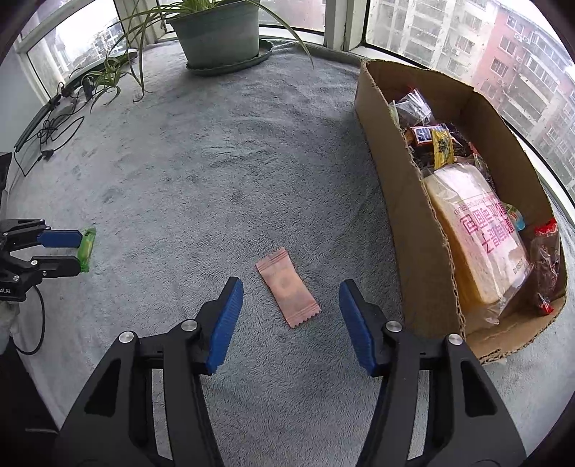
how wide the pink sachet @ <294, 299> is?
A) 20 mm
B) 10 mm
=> A) 20 mm
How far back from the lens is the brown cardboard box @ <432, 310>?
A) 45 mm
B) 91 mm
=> B) 91 mm
